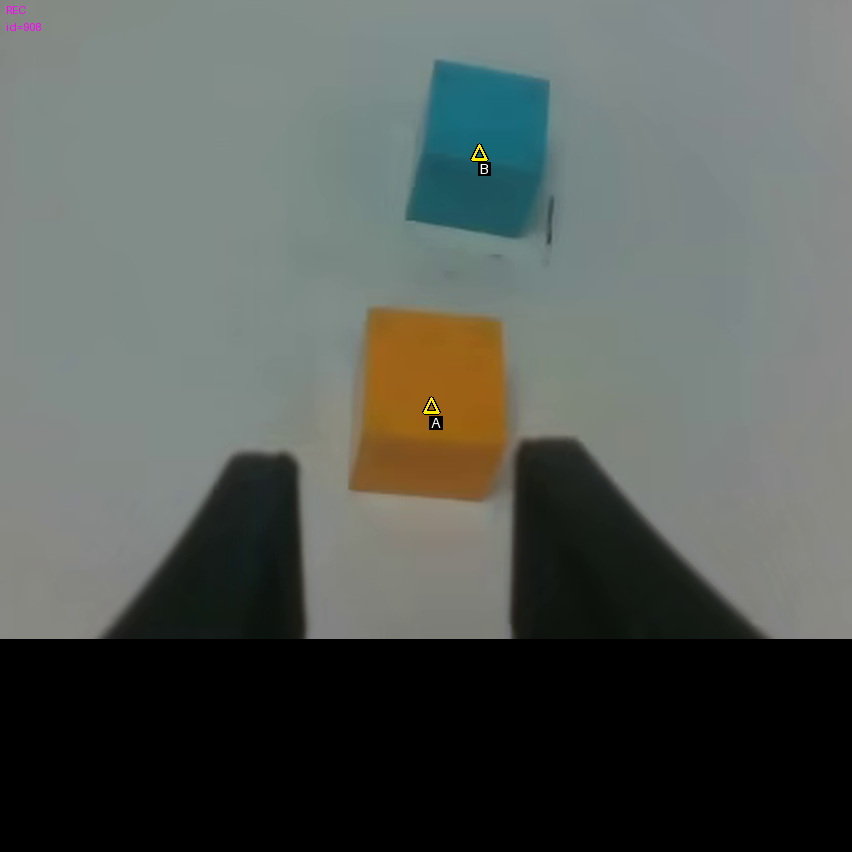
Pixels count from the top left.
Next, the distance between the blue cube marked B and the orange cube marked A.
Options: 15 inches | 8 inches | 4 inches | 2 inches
4 inches
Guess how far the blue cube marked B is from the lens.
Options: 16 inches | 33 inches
16 inches
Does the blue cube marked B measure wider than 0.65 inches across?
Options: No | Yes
Yes
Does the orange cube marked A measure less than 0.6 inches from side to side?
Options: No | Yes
No
